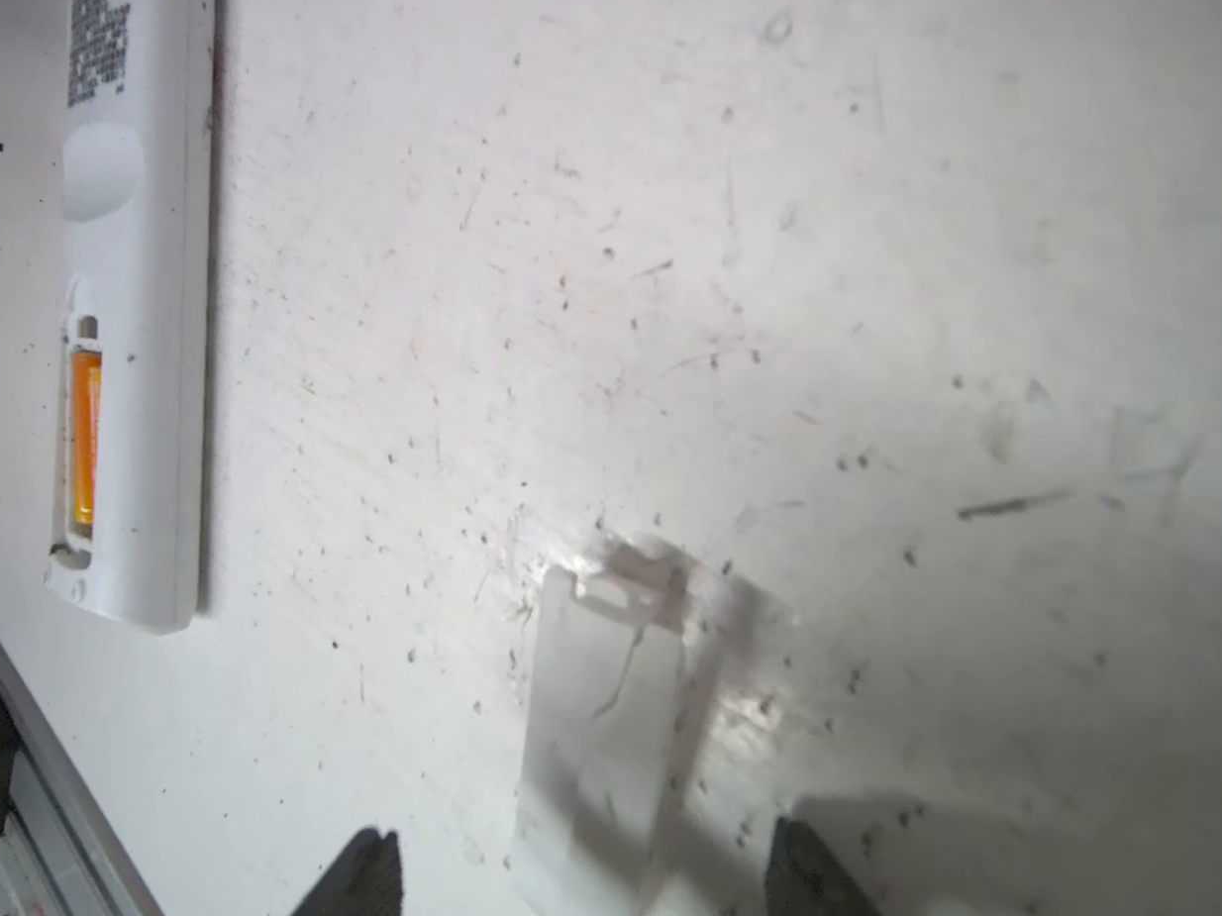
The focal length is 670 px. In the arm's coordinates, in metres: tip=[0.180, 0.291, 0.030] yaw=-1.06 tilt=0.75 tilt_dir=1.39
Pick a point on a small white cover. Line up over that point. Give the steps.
Small white cover: at (602, 749)
Spot straight below the gripper: (630, 813)
Offset right in the picture ≈ -0.005 m
Offset up in the picture ≈ 0.009 m
Picture right, in the arm's axes = (cos(yaw), sin(yaw)) = (cos(-1.06), sin(-1.06)) = (0.489, -0.872)
Picture up, in the arm's axes = (-sin(yaw), cos(yaw)) = (0.872, 0.489)
Move = offset right · picture right + offset up · picture up = -0.005 · (0.489, -0.872) + 0.009 · (0.872, 0.489) = (0.005, 0.009) m
New position = tip + move = (0.180, 0.291) + (0.005, 0.009) = (0.185, 0.300) m
Distance to move = √(0.005² + 0.009²) = 0.010 m
Lined up before the move (within 0.02 m)? 0.010 < 0.02, so yes
